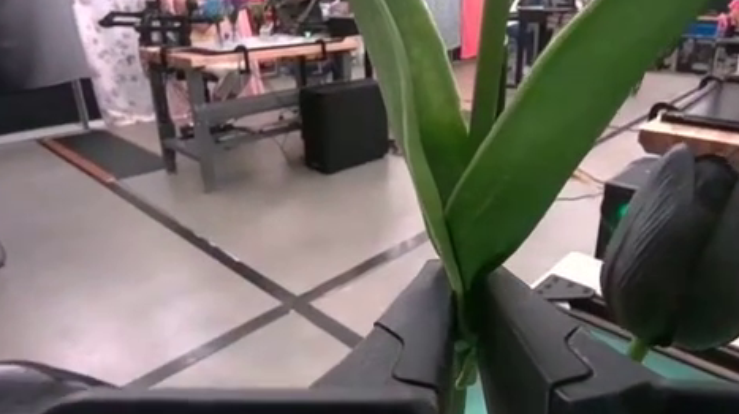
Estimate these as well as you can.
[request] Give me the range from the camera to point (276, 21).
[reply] 3.84 m.
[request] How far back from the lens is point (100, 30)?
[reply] 4.53 m.
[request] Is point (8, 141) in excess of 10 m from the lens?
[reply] No.
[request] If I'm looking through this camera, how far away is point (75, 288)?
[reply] 2.41 m.
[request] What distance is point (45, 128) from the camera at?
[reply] 4.67 m.
